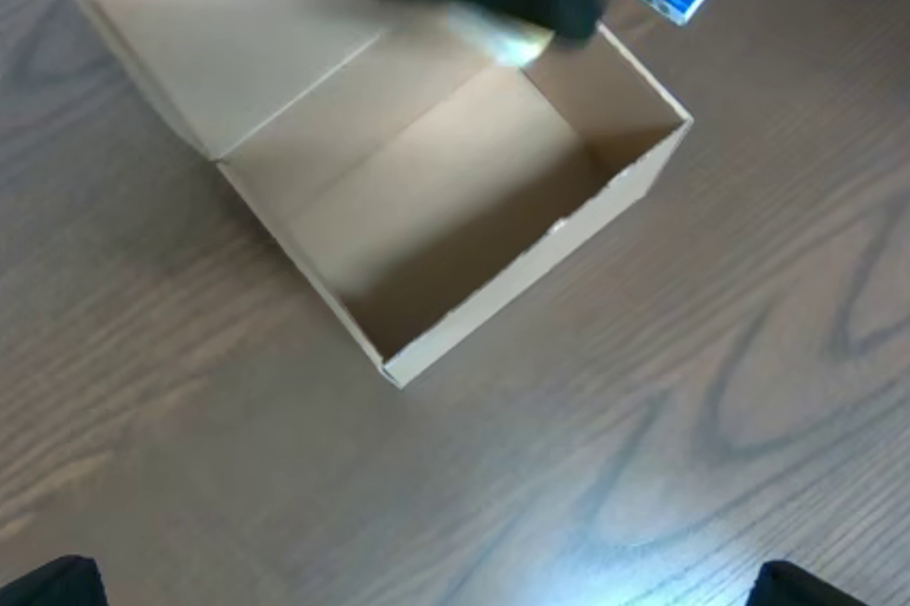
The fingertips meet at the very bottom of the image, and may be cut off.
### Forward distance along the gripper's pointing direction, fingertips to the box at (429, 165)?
37.6 centimeters

